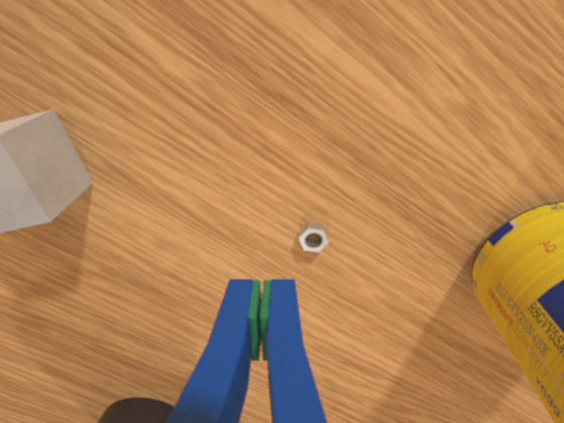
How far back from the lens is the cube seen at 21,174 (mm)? around 139 millimeters
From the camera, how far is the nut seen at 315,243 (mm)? around 190 millimeters
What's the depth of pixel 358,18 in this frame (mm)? around 142 millimeters
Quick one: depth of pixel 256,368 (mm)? around 241 millimeters
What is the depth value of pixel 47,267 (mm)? around 205 millimeters
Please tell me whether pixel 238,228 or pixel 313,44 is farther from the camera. pixel 238,228
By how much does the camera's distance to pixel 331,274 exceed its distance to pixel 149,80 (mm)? around 47 millimeters
